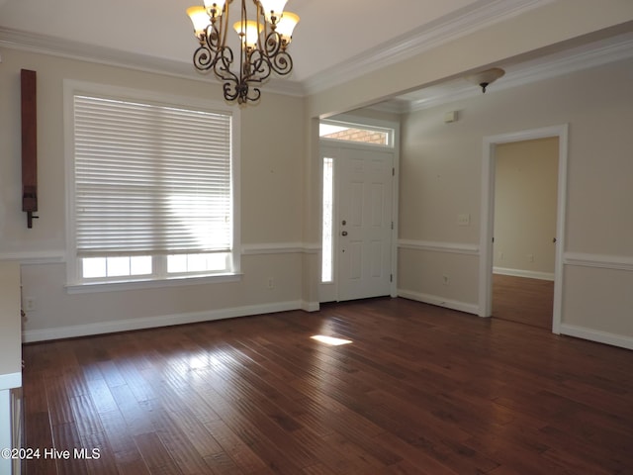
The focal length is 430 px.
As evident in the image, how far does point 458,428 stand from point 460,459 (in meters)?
0.33

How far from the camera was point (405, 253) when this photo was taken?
20.9 ft

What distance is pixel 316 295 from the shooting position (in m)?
5.46

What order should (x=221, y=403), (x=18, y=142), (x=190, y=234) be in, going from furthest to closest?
(x=190, y=234) > (x=18, y=142) > (x=221, y=403)

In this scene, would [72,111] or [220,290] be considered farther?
[220,290]

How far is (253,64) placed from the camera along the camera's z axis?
268cm

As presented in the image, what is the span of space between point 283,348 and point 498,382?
1832 millimetres

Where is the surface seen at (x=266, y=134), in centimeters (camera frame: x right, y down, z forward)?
(-60, -124, 514)

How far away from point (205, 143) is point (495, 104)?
3462mm

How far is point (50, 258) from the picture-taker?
397cm

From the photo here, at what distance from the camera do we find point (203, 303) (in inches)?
191

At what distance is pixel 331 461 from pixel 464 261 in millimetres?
3876

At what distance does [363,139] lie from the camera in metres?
6.12

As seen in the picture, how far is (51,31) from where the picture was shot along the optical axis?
12.4ft

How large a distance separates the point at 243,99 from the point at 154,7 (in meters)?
1.98

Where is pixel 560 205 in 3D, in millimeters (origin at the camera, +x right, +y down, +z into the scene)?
(2549, -336, 4488)

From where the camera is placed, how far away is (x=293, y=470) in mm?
2127

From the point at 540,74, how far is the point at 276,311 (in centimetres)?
403

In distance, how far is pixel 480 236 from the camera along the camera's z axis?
5.31 metres

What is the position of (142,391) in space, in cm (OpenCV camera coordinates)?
(-122, 108, 301)

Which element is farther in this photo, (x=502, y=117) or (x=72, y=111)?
(x=502, y=117)

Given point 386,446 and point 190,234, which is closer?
point 386,446

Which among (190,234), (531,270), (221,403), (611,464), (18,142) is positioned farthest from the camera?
(531,270)
